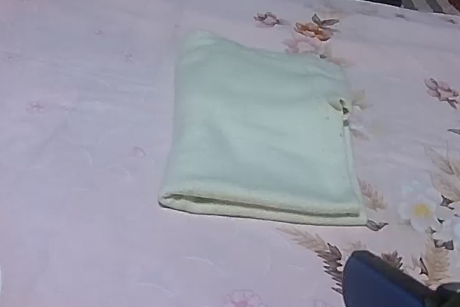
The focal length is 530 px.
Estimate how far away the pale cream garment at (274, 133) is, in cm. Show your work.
Physical size ≈ 17.4 cm
Edges: (173, 120), (351, 143)
Apparent size = √((351 - 173)² + (143 - 120)²) = 179 px
Depth = focal length × physical size / apparent size = 530 × 17.4 / 179 = 51.5 cm
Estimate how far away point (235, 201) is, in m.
0.445
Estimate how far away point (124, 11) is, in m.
0.756
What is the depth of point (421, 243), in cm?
42.6
